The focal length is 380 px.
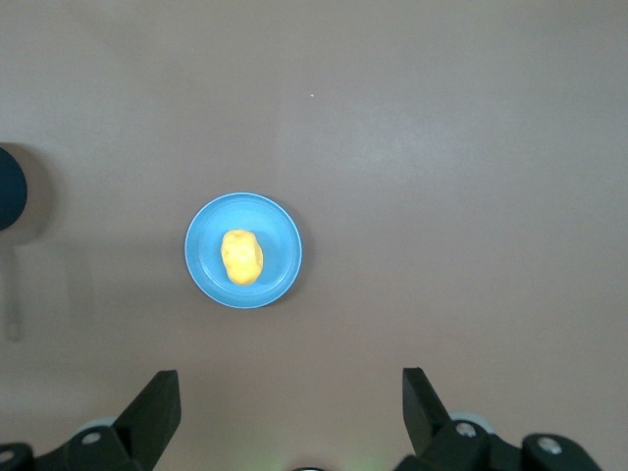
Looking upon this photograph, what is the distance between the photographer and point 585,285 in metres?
0.66

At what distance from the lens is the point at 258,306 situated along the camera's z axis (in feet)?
2.13

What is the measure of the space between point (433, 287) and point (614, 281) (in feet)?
1.03

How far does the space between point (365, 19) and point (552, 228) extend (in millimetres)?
470

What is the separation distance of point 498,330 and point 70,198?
79.3 cm

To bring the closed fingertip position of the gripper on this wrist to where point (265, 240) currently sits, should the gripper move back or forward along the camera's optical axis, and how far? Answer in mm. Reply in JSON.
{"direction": "forward", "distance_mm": 492}

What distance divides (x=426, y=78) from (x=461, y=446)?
2.051 ft

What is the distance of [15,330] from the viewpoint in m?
0.70

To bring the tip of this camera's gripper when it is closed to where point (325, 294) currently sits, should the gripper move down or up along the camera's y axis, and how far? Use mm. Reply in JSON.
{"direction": "down", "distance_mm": 42}

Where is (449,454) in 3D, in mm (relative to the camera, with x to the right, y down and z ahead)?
(33, 54, 94)

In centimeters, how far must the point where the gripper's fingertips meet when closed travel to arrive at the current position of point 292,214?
50.1

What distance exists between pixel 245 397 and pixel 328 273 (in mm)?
282

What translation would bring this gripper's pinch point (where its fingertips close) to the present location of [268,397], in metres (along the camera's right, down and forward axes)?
(-0.078, 0.238, 0.537)

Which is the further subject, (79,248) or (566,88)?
(79,248)

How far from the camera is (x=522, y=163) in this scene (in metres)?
0.63

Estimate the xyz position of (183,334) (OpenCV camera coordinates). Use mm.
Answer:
(-243, 177, 689)

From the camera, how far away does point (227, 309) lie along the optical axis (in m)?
0.68

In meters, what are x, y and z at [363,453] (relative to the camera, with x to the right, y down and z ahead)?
(0.089, 0.409, 0.712)

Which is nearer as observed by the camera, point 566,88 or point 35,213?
point 566,88

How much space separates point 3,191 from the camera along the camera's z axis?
1.991 ft

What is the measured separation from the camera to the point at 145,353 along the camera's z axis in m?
0.70

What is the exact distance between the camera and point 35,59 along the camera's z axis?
0.63 m

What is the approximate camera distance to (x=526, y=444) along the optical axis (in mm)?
97

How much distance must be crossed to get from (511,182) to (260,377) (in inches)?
22.04
